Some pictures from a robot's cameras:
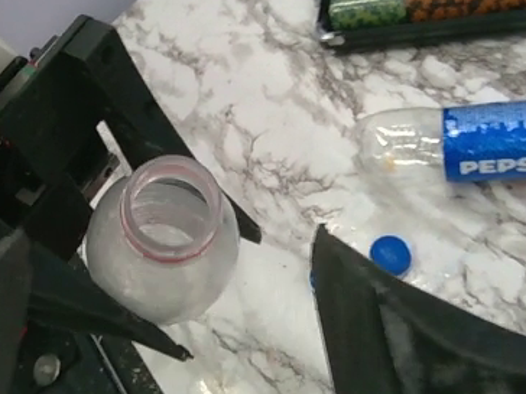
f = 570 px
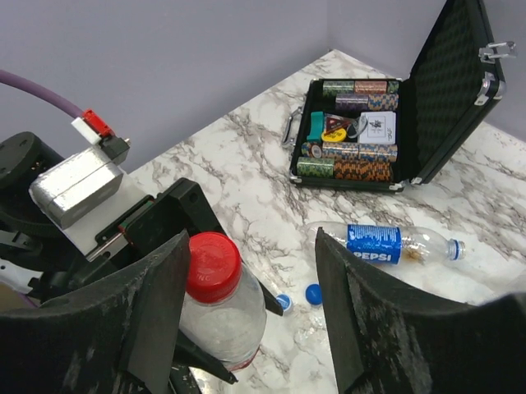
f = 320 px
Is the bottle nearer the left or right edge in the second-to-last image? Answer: left
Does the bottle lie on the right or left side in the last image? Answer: right
